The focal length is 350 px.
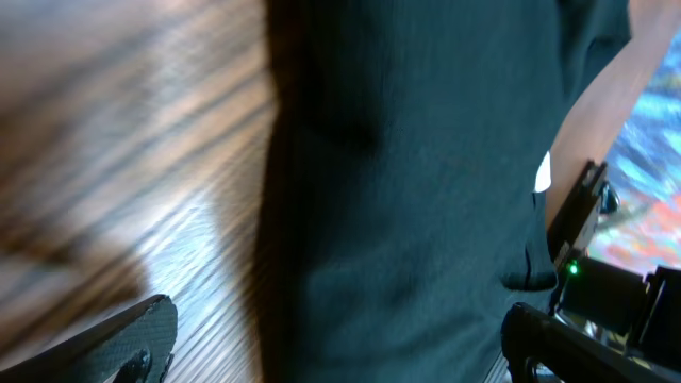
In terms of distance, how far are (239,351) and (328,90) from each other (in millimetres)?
103

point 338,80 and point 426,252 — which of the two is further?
point 426,252

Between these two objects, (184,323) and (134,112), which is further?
(184,323)

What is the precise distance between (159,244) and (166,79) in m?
0.047

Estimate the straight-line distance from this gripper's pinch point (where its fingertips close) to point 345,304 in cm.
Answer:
3.8

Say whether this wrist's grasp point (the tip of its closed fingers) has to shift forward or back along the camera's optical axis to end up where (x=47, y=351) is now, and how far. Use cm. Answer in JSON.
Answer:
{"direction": "back", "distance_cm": 3.4}

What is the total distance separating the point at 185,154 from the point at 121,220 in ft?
0.081

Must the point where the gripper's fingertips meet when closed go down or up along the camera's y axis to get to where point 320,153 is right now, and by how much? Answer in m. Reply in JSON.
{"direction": "up", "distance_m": 0.046}

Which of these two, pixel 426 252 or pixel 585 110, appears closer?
pixel 426 252

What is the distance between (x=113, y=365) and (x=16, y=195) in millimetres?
45

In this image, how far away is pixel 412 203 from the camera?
0.127 m

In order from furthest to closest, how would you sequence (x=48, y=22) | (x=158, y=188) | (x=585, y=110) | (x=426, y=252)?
(x=585, y=110), (x=426, y=252), (x=158, y=188), (x=48, y=22)

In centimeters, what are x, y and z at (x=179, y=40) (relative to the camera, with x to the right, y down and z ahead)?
(-4.3, -4.0, 9.1)

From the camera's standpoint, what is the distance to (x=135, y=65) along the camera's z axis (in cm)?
8.6

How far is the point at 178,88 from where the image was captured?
0.308 ft

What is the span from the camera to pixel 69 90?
0.259ft

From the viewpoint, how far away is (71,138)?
0.082 metres

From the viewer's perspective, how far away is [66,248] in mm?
87

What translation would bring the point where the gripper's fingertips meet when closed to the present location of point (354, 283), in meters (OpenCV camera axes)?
(0.006, 0.000, 0.035)

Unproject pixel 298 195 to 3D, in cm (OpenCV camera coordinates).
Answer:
(-1.5, 0.1, 12.1)

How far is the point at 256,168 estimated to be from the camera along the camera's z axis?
0.381 ft

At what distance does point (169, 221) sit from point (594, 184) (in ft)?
1.533

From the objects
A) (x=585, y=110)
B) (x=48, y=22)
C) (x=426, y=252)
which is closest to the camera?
(x=48, y=22)

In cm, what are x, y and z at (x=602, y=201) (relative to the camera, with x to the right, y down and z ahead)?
(32.2, 1.1, 42.3)

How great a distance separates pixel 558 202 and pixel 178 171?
0.386 metres

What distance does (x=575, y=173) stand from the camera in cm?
37.7

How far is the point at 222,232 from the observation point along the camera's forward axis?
11.4cm
